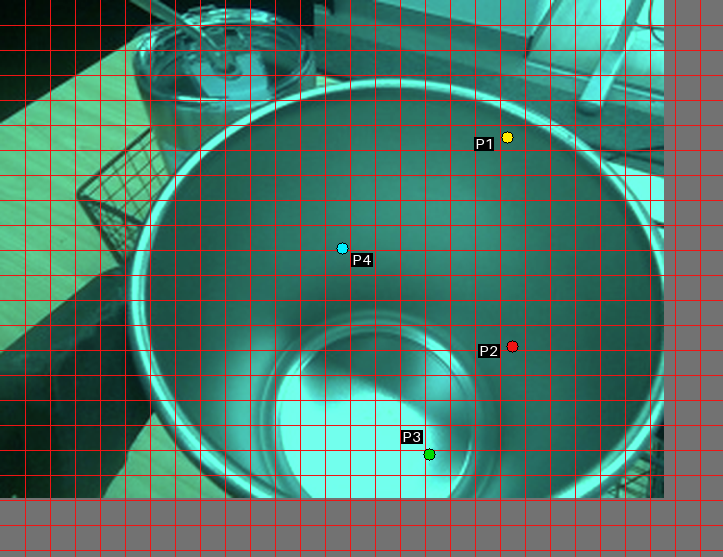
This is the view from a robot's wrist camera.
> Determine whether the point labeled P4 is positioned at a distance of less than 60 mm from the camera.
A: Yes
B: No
B
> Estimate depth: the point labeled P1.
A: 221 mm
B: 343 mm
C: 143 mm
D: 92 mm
D
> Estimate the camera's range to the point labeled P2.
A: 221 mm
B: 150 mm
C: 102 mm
C
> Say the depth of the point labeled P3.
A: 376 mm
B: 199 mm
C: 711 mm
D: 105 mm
D
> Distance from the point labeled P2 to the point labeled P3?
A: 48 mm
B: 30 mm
B
